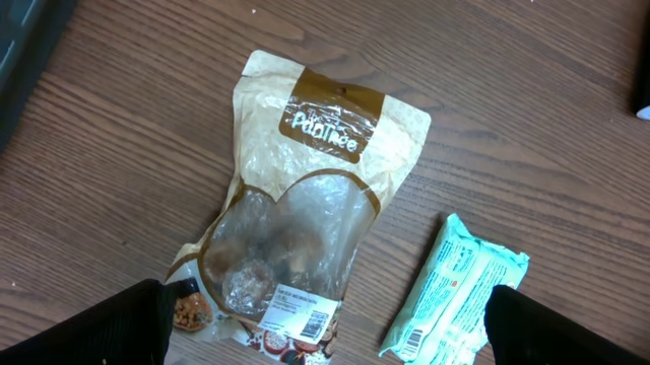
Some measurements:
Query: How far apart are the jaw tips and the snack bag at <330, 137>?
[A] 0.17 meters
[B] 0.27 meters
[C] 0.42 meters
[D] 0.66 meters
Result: A
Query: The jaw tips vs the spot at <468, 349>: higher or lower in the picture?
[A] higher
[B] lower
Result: A
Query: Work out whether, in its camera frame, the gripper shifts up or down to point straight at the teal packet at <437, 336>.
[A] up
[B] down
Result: B
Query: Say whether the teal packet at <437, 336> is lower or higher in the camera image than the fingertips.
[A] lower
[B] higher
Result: A
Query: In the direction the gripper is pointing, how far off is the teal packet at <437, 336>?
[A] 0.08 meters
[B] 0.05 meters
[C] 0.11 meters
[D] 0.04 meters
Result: C
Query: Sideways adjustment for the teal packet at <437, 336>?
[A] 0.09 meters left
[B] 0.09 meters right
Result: B
